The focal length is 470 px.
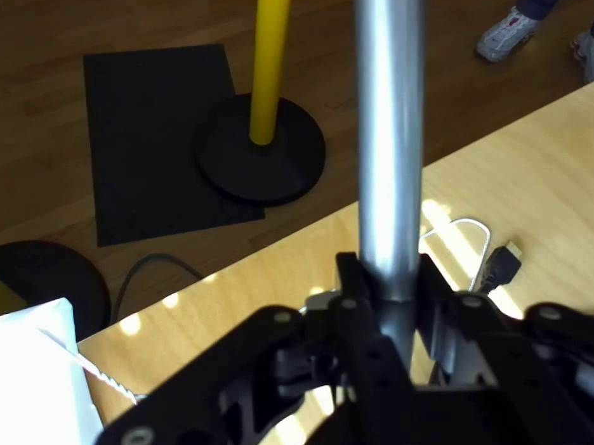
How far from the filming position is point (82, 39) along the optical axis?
1.39 meters

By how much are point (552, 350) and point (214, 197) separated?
111.8cm

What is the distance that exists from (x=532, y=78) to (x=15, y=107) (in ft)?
5.15

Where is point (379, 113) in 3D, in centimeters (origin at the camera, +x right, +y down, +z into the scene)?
(2.4, -3.2, 13.6)

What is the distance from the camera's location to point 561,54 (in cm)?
160.5

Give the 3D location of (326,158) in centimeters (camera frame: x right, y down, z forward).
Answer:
(8.2, -17.8, 128.8)

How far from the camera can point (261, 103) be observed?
3.492 ft

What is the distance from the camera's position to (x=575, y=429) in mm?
73

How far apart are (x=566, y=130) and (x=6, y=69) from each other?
4.701 feet

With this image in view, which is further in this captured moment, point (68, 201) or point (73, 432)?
point (68, 201)

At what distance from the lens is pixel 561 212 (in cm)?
36.3

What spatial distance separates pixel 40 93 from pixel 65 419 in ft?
4.20

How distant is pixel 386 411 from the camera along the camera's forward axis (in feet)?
0.26

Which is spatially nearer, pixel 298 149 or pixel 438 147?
pixel 298 149

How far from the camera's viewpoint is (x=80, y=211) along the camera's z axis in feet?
3.75

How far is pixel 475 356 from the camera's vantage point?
10.2 centimetres

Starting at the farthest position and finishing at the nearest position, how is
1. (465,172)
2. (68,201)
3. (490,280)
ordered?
(68,201)
(465,172)
(490,280)

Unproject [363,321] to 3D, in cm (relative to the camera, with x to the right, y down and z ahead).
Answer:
(1.7, 2.5, 11.8)

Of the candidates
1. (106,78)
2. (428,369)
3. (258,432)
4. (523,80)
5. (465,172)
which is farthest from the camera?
(523,80)

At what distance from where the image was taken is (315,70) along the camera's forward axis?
1.43m

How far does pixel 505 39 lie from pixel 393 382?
1.68m

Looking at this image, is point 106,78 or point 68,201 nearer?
point 68,201

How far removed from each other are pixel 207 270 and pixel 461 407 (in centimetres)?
104.5
